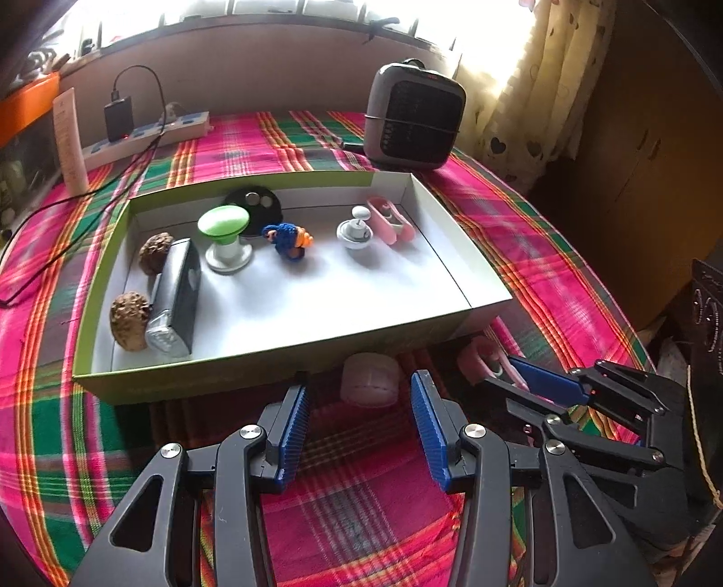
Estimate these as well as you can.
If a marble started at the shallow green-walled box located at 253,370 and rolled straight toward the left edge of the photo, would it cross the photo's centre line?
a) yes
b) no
b
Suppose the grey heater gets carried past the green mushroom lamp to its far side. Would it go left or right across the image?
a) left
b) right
a
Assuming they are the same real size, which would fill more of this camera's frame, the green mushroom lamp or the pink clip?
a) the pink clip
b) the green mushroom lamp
b
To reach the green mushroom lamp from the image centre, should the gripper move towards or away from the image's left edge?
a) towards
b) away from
a
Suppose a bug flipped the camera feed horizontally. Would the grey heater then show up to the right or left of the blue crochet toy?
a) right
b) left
b
